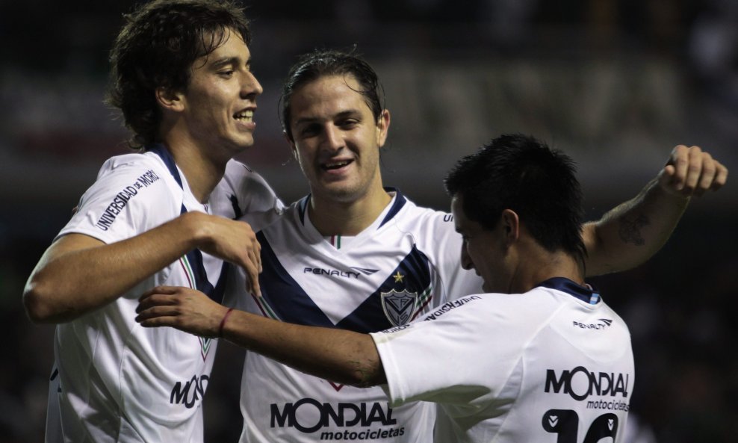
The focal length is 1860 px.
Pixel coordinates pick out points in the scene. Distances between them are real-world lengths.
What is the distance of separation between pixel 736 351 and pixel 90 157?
778 cm

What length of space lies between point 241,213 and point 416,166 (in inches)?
547

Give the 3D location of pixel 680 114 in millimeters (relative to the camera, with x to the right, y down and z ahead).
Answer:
(3794, -1299, 22594)

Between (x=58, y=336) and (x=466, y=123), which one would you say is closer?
(x=58, y=336)

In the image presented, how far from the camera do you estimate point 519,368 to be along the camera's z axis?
578 cm

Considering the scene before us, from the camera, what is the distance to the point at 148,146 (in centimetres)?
777

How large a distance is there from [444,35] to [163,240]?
17265 millimetres

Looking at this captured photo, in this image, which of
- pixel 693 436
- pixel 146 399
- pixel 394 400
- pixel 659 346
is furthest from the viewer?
pixel 659 346

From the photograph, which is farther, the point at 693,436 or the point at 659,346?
the point at 659,346

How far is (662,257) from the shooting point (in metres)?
25.6

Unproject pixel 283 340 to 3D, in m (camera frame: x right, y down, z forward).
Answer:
(-0.26, 0.36, 5.58)

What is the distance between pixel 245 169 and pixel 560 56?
47.6 ft

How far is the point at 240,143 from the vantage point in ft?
25.2

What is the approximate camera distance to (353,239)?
7.78 metres

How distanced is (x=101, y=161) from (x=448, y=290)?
47.3 feet

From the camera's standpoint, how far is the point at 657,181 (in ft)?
24.2

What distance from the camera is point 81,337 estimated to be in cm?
671

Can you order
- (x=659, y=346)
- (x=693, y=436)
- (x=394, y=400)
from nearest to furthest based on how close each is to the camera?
1. (x=394, y=400)
2. (x=693, y=436)
3. (x=659, y=346)

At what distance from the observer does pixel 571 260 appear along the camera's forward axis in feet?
20.6

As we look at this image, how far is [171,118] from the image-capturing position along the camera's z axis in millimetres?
7672

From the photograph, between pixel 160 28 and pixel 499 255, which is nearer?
pixel 499 255

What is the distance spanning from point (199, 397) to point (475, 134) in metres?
15.2

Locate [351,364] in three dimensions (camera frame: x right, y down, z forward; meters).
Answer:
(-0.05, 0.43, 5.59)
